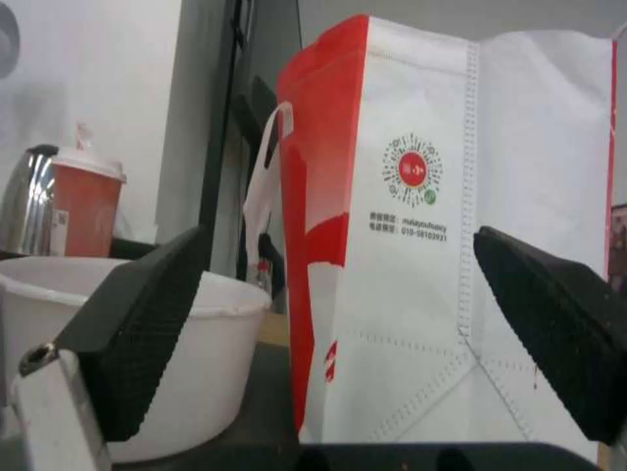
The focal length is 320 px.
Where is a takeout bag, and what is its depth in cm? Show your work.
Position in the image: (418, 216)
Edge pixels: (284, 228), (607, 246)
Size in pixels = √((607 - 284)² + (246 - 228)²) = 324 px
Physical size ≈ 28.4 cm
Depth = focal length × physical size / size in pixels = 320 × 28.4 / 324 = 28.0 cm
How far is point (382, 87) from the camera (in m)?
0.286
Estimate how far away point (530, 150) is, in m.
0.274
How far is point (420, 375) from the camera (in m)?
0.265
